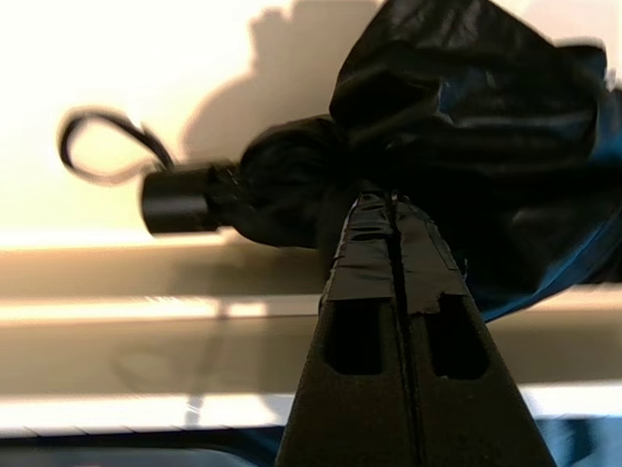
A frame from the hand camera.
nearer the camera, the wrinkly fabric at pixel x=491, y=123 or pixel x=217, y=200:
wrinkly fabric at pixel x=491, y=123
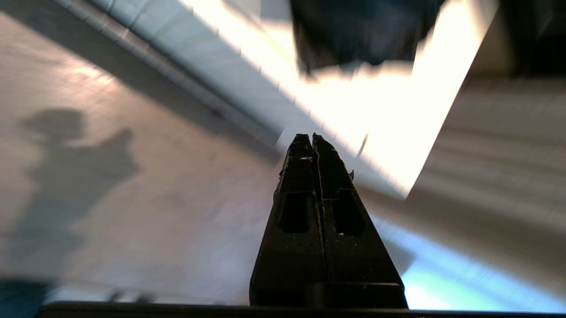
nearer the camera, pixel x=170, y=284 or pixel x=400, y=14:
pixel x=400, y=14
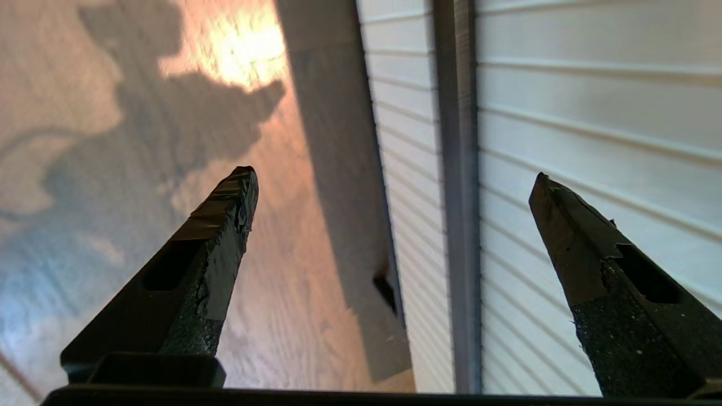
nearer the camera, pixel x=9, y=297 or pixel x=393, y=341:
pixel x=9, y=297
